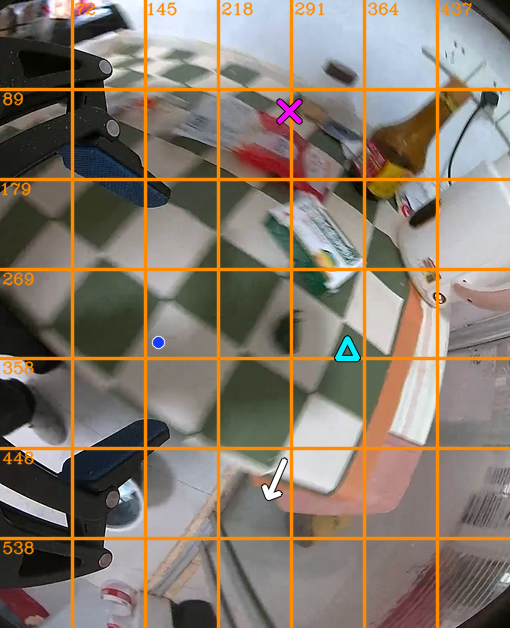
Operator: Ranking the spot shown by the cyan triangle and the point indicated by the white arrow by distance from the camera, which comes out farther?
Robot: point indicated by the white arrow
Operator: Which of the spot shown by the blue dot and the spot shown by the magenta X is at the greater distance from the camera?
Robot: spot shown by the magenta X
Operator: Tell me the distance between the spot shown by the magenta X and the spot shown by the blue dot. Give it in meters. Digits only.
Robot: 0.435
